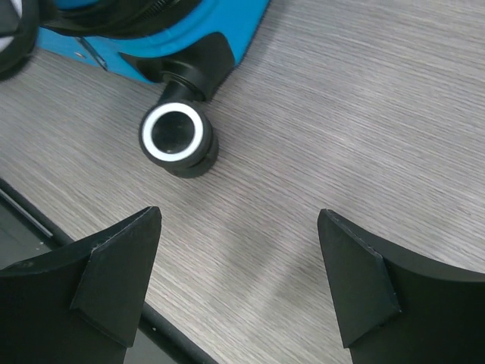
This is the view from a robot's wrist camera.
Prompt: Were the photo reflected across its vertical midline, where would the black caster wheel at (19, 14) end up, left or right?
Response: right

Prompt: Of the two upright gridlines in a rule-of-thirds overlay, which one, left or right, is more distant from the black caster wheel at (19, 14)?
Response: right

